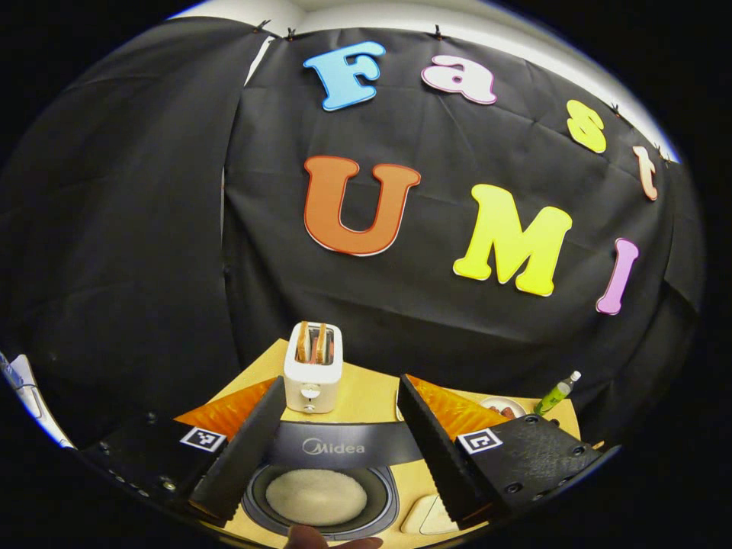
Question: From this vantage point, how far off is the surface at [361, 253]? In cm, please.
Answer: Close to 65.5 cm.

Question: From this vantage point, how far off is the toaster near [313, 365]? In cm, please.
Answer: Close to 43.4 cm.

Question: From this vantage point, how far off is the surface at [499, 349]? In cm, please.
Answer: Close to 63.7 cm.

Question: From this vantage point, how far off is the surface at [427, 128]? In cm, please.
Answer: Close to 52.3 cm.

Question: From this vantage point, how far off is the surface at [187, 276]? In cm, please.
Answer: Close to 58.7 cm.

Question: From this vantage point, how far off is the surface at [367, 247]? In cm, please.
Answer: Close to 64.8 cm.

